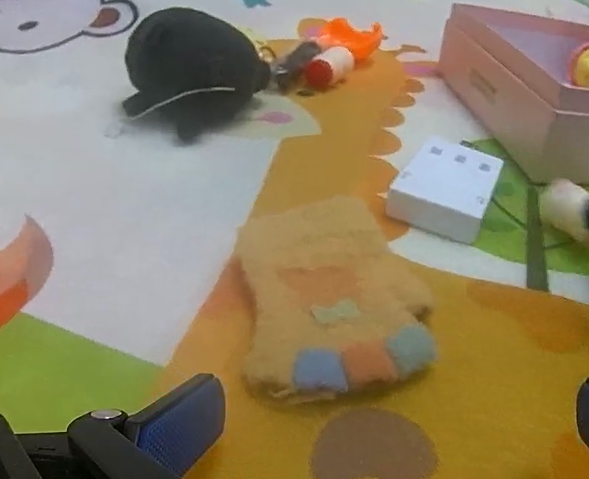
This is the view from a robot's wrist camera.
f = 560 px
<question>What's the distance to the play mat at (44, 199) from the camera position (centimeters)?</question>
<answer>Around 27.7 cm.</answer>
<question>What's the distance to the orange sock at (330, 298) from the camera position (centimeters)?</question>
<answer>Around 20.2 cm.</answer>
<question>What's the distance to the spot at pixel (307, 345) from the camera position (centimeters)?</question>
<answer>Around 18.3 cm.</answer>
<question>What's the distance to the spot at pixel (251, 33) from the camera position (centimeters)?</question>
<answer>Around 51.2 cm.</answer>
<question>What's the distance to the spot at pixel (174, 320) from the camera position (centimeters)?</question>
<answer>Around 21.2 cm.</answer>
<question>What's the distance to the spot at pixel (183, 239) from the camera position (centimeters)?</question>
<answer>Around 25.6 cm.</answer>
